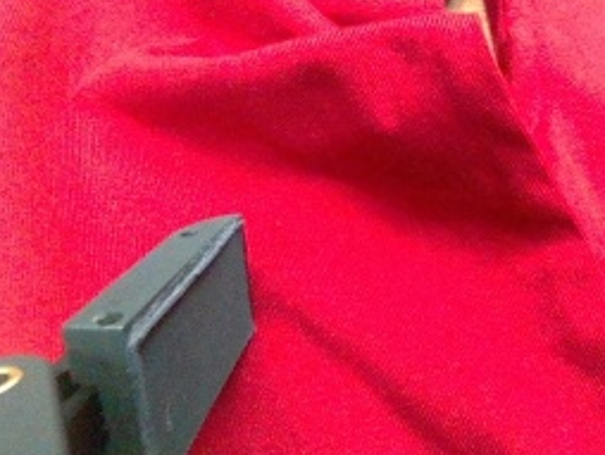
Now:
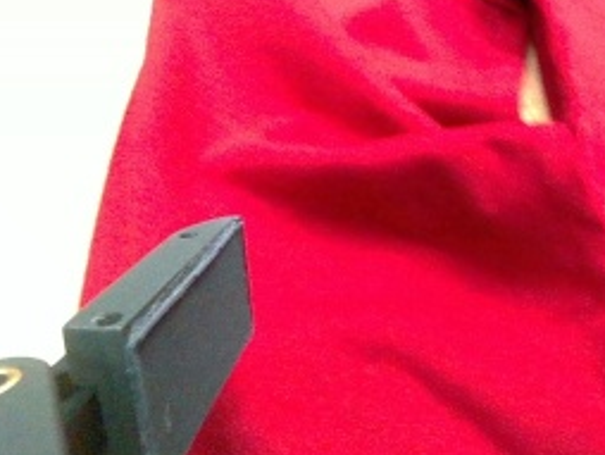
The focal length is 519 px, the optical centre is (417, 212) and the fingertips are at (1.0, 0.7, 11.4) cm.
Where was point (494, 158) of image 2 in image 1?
[393, 59]
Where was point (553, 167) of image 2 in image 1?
[463, 68]
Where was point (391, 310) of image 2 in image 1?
[287, 256]
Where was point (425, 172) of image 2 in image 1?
[314, 81]
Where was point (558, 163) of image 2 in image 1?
[469, 63]
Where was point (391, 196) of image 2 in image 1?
[278, 112]
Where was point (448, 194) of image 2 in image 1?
[342, 107]
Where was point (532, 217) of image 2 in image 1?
[440, 132]
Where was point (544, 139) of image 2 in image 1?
[451, 33]
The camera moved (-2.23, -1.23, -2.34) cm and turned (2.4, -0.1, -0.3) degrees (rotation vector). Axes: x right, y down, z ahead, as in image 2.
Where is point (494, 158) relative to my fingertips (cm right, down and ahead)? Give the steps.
In image 1: (393, 59)
Lens distortion: small
Without the rotation = (393, 59) rotated by (-2.4, 0.1, 0.3) degrees = (395, 82)
Shift in x = 395 - 494 = -99 px
Pixels from centre = 395 - 417 = -22 px
Depth = (focal length * move right - pixels from centre * move ahead) / shift = (519 * (-2.23) - (-22) * (-2.34)) / (-99) = (-1157.37 - 51.48) / (-99) = -1208.85 / (-99) = 12.2 cm
Right of the camera = (x - centre x) * depth / focal length = (494 - 417) * 12.2 / 519 = 1.8 cm
Down from the camera = (y - centre y) * depth / focal length = (158 - 212) * 12.2 / 519 = -1.3 cm
Offset = (right, down, depth) - fingertips = (1.8, -1.3, 12.2) - (1.0, 0.7, 11.4) = (0.8, -2.0, 0.8) cm
If I closed now, would that point be between the fingertips? maybe
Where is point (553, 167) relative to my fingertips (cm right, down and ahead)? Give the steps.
In image 1: (463, 68)
Lens distortion: small
Without the rotation = (463, 68) rotated by (-2.4, 0.1, 0.3) degrees = (464, 91)
Shift in x = 464 - 553 = -89 px
Pixels from centre = 464 - 417 = 47 px
Depth = (focal length * move right - pixels from centre * move ahead) / shift = (519 * (-2.23) - 47 * (-2.34)) / (-89) = (-1157.37 - (-109.98)) / (-89) = -1047.39 / (-89) = 11.8 cm
Right of the camera = (x - centre x) * depth / focal length = (553 - 417) * 11.8 / 519 = 3.1 cm
Down from the camera = (y - centre y) * depth / focal length = (167 - 212) * 11.8 / 519 = -1.0 cm
Offset = (right, down, depth) - fingertips = (3.1, -1.0, 11.8) - (1.0, 0.7, 11.4) = (2.1, -1.7, 0.4) cm
If I closed now, would that point be between the fingertips? maybe
